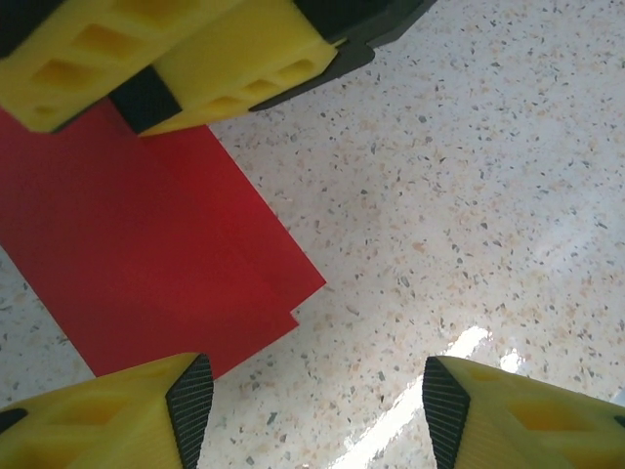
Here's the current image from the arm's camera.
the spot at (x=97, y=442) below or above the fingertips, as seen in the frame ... below
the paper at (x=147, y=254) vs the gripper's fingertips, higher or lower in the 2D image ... higher
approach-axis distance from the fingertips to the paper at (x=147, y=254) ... 0.066 metres
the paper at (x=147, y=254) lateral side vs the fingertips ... left
